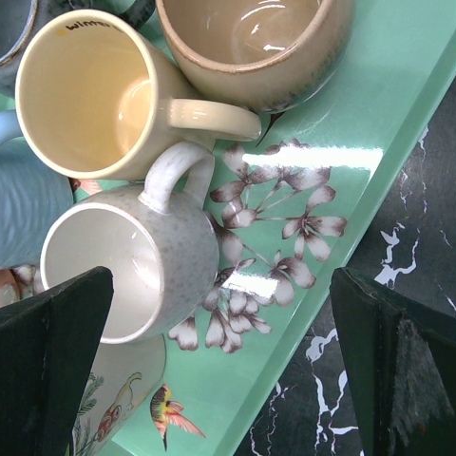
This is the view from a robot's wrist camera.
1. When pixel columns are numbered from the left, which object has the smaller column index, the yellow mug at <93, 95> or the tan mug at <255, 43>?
the yellow mug
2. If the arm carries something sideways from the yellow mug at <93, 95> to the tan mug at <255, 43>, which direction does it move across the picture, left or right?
right
